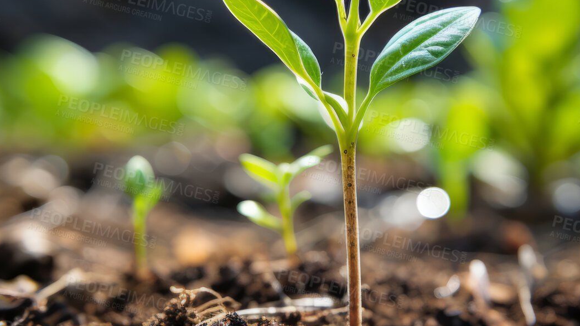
> Can you tell if the small sprout in soil @ (396, 54) is closer to the camera than the spot at pixel (304, 279)?
Yes.
> I'd like the distance from the camera to the green stem @ (352, 171).
13.6 cm.
> Depth to the green leaf @ (421, 45), please.
13.0 cm.
